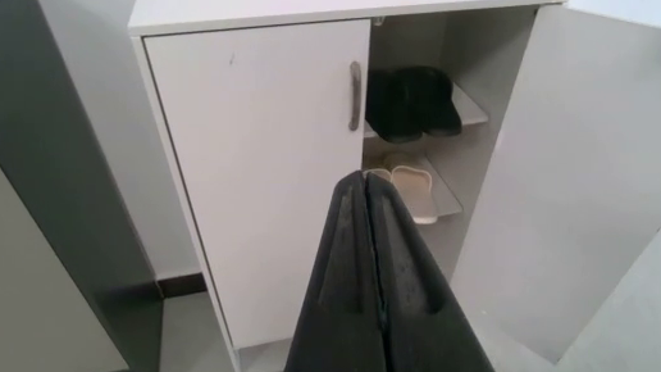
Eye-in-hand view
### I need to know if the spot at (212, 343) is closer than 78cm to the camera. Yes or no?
no

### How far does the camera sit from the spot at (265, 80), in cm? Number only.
49.5

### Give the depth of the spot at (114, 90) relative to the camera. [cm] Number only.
73.2

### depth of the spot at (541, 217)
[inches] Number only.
26.8

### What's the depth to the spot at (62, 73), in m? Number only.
0.671

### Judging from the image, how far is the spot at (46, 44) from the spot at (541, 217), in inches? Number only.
32.1

